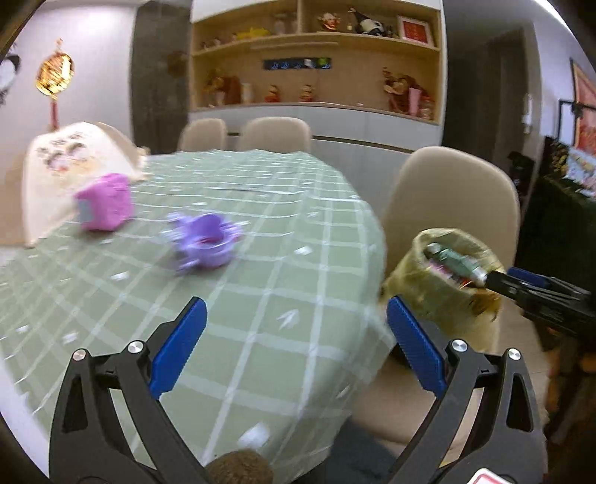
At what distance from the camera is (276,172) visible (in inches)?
20.86

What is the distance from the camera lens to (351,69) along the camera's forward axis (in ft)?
3.856

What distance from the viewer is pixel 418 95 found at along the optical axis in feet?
3.399

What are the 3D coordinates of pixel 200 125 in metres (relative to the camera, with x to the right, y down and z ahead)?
(-0.596, -0.705, 1.229)

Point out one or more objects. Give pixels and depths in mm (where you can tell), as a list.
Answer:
- purple crumpled cup (205, 245): 212 mm
- green checked tablecloth (260, 279): 217 mm
- cream cloth-covered chair (63, 167)
- pink box (104, 207): 248 mm

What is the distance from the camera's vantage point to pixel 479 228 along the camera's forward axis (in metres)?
0.438

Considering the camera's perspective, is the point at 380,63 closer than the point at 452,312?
No

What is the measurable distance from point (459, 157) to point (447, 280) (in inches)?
14.84

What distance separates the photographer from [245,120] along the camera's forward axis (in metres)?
1.305

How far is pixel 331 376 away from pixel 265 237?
184 mm

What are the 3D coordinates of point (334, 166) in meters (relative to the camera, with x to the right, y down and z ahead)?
(0.227, -0.419, 1.284)

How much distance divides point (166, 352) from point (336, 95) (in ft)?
5.271

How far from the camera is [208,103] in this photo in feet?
4.760

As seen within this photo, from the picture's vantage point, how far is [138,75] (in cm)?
129.6

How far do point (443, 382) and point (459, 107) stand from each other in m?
2.983

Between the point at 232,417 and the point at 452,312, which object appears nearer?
the point at 232,417

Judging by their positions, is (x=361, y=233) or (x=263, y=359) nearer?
(x=263, y=359)

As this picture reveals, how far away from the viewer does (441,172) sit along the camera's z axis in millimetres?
481
